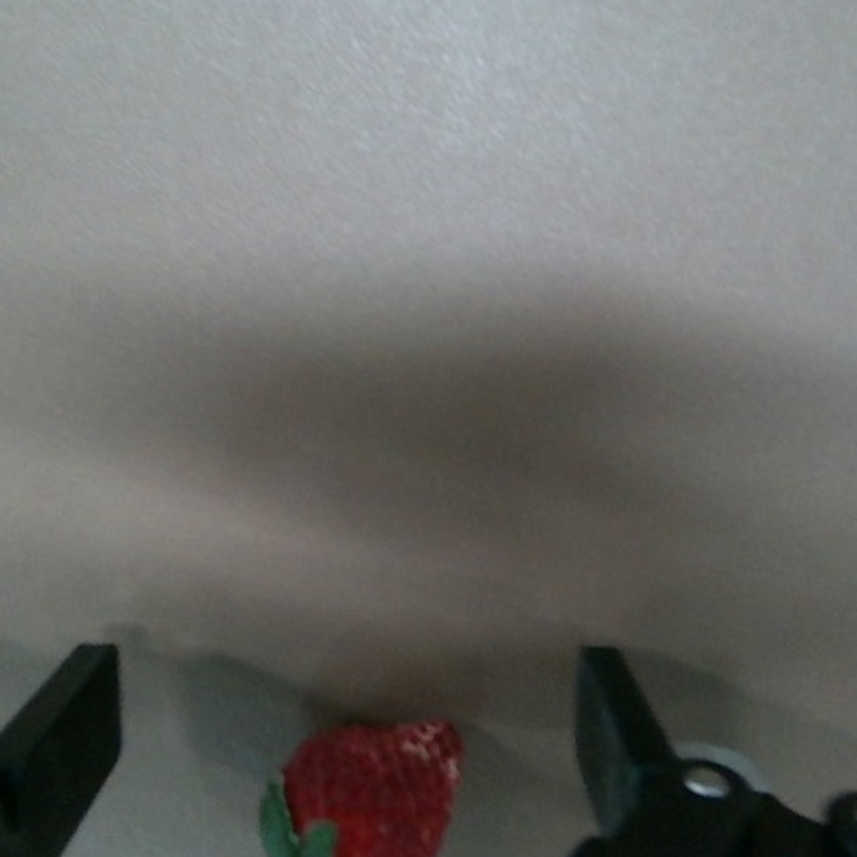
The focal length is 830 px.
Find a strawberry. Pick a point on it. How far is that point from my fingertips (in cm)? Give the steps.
Where the fingertips would meet: pixel (349, 669), depth ≈ 16.4 cm
Strawberry: pixel (367, 789), depth ≈ 13.5 cm
Forward = object depth − fingertip depth = 13.5 − 16.4 = -2.9 cm
Right of the fingertips ≈ 0.5 cm
Down from the fingertips ≈ 0.9 cm
Distance = √(forward² + right² + down²) = √((-2.9)² + 0.5² + 0.9²) = 3.1 cm
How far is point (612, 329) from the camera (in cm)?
13.9
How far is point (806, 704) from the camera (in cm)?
14.8
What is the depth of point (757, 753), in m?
0.15
